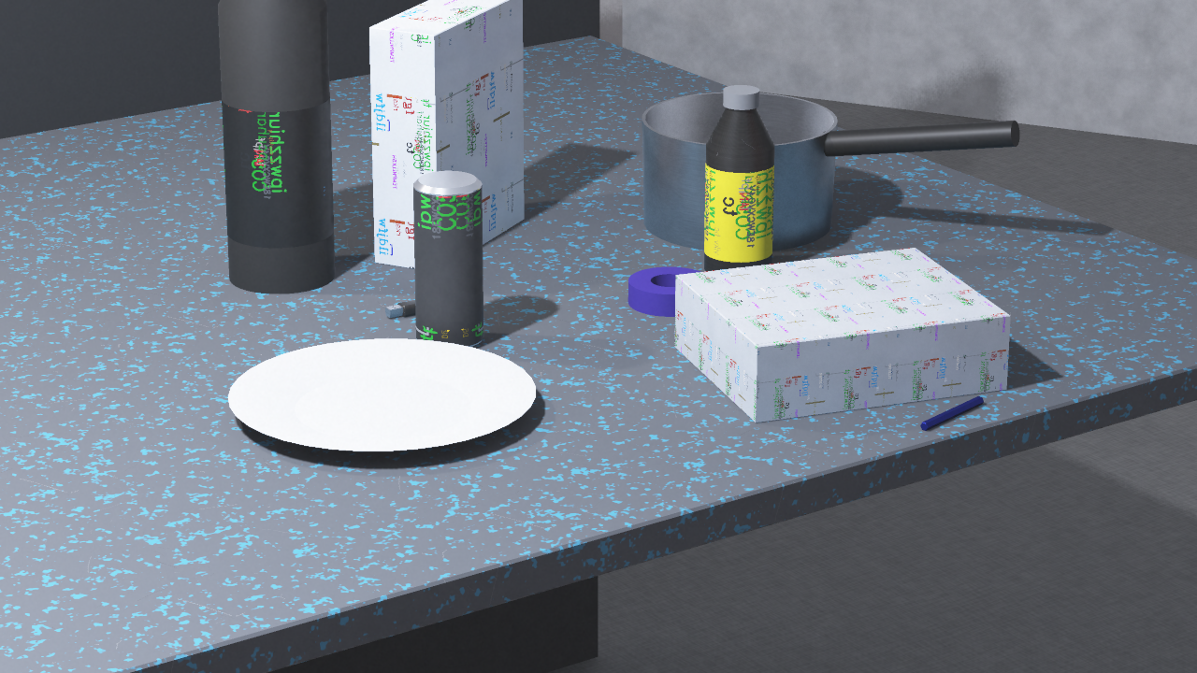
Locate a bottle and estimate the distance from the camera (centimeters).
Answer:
(739, 185), 247.8 centimeters

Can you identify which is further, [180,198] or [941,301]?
[180,198]

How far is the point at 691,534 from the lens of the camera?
2066 mm

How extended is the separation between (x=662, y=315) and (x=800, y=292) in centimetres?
16.2

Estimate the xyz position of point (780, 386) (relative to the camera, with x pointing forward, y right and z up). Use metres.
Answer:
(2.203, 0.133, -0.037)

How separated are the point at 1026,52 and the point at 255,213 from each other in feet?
10.847

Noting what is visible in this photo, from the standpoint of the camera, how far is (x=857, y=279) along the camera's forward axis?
7.621 feet

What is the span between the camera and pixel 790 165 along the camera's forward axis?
100.50 inches

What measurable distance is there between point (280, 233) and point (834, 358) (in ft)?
1.656

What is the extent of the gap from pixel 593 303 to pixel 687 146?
0.608 ft

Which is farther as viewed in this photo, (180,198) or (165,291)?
(180,198)

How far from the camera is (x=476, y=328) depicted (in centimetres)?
234.4

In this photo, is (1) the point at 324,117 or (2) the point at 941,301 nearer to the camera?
(2) the point at 941,301

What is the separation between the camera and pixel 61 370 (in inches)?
90.72

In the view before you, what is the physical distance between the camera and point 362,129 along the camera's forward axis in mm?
2915

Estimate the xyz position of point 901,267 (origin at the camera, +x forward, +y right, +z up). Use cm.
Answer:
(235.0, 23.6, 5.4)

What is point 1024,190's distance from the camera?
17.100ft

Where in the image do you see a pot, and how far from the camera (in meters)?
(792, 161), 2.552 meters

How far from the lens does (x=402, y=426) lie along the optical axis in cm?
218.9
